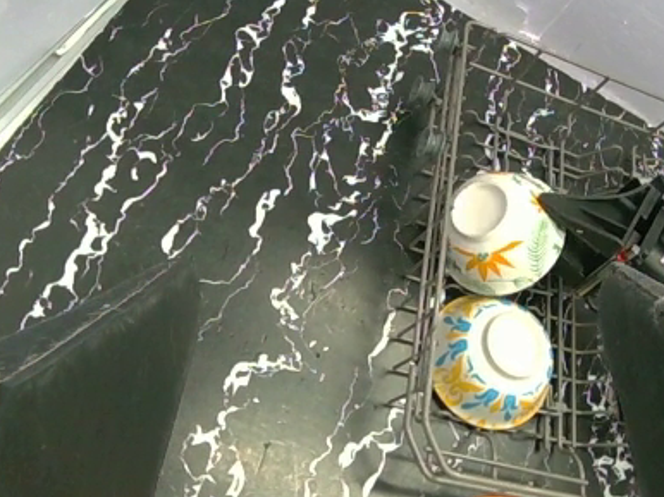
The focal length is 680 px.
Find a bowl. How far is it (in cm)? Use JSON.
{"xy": [504, 238], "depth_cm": 58.2}
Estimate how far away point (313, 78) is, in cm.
68.0
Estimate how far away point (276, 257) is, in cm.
58.1
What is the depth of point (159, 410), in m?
0.12
